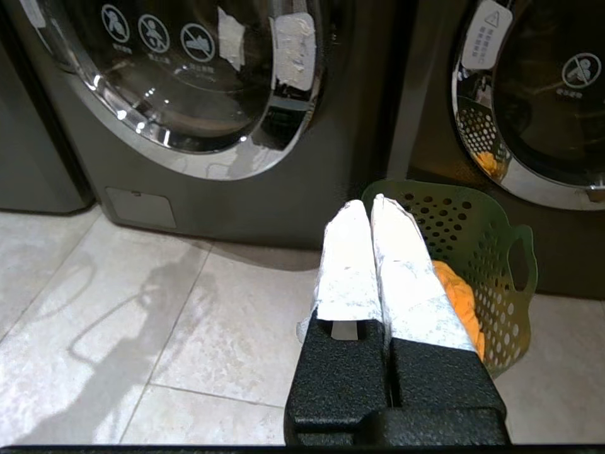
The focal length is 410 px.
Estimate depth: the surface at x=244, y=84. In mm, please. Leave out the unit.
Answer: 774
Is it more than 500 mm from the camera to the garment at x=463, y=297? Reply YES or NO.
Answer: YES.
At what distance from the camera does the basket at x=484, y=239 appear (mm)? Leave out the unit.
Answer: 802
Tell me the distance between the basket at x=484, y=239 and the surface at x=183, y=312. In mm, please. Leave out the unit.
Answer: 680
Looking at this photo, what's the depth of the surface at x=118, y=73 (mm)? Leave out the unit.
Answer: 828
